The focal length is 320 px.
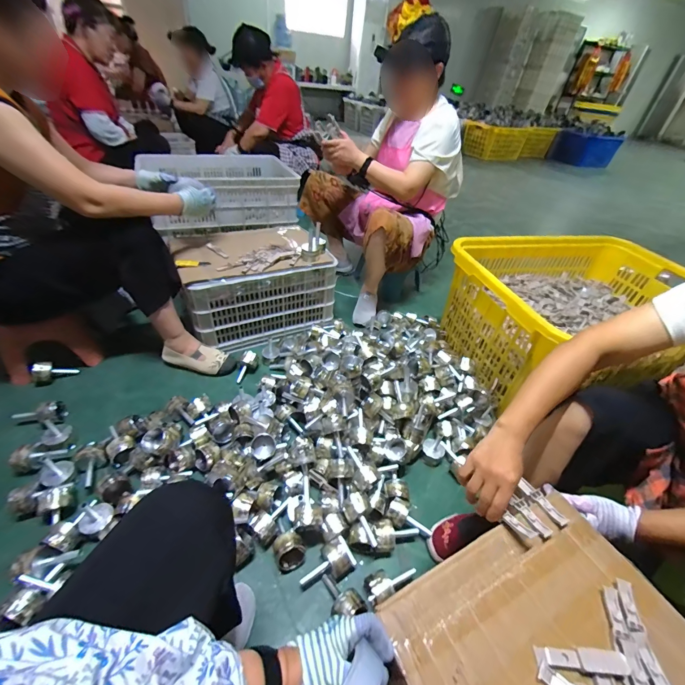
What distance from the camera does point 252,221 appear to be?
156.7 centimetres

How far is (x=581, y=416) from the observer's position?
22.21 inches

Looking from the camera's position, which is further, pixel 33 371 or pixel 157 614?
pixel 33 371

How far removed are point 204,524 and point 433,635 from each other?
1.033 feet

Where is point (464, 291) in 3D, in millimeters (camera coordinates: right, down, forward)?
(425, -179, 1135)

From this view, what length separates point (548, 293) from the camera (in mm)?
1213

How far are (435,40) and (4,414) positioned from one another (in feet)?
5.600

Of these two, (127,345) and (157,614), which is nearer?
(157,614)

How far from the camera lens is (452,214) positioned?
230.4cm

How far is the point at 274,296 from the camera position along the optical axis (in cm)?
113.9

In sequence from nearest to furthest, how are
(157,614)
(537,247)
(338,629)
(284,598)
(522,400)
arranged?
(157,614) → (338,629) → (522,400) → (284,598) → (537,247)

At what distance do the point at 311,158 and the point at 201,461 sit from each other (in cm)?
195.9

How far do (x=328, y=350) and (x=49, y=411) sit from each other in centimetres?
79.8

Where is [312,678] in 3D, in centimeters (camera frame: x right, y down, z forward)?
(-3.4, 37.4, 36.1)

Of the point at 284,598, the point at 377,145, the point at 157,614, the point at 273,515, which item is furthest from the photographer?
the point at 377,145

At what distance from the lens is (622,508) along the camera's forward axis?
0.551 metres

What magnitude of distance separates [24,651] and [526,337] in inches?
40.79

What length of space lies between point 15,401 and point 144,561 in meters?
0.948

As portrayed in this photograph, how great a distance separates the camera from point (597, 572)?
469mm

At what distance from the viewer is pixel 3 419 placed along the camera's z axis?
89.3cm

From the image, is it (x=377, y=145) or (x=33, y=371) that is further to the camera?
(x=377, y=145)

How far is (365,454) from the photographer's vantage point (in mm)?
856

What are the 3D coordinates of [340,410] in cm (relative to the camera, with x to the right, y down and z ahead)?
(-0.6, 17.8, 84.6)
